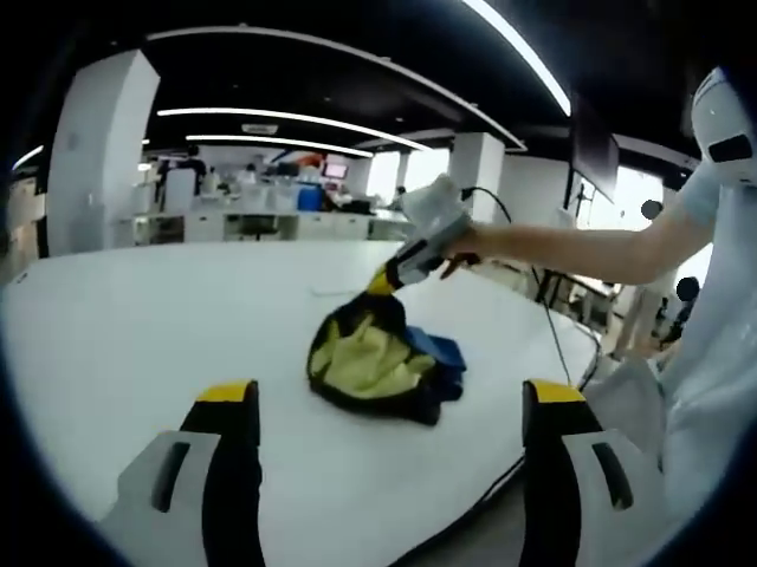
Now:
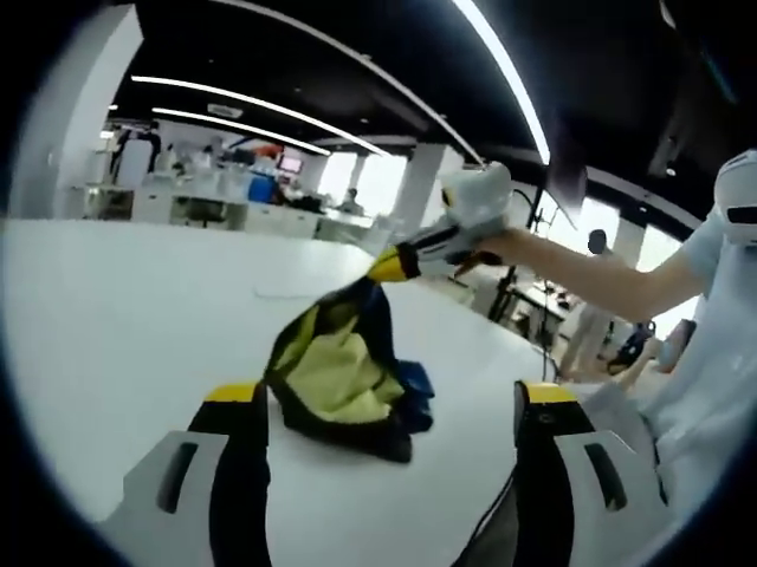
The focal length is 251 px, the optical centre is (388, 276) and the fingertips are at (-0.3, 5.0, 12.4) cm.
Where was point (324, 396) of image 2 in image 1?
[356, 379]
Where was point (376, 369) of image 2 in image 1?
[404, 347]
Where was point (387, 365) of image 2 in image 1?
[412, 347]
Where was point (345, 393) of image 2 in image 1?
[376, 373]
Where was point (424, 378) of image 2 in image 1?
[456, 354]
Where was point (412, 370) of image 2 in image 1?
[446, 346]
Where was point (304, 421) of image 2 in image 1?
[342, 400]
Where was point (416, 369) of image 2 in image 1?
[450, 345]
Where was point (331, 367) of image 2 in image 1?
[357, 357]
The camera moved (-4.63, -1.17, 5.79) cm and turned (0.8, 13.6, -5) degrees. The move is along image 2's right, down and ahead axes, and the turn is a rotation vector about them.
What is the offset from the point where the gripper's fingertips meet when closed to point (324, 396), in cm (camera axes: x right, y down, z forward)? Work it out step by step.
Same point in image 1: (356, 379)
Lens distortion: too large to triangulate
Estimated depth ~ 23.8 cm
Right of the camera ~ -6.7 cm
Down from the camera ~ 12.7 cm
Offset = (right, down, depth) - fingertips = (-6.7, 12.7, 23.8) - (-0.3, 5.0, 12.4) = (-6.4, 7.7, 11.4) cm
Between the fingers? no
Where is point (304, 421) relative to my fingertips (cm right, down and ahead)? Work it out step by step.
Same point in image 1: (342, 400)
Lens distortion: too large to triangulate
Estimated depth ~ 22.0 cm
Right of the camera ~ -8.7 cm
Down from the camera ~ 15.1 cm
Offset = (right, down, depth) - fingertips = (-8.7, 15.1, 22.0) - (-0.3, 5.0, 12.4) = (-8.4, 10.1, 9.6) cm
Between the fingers? no
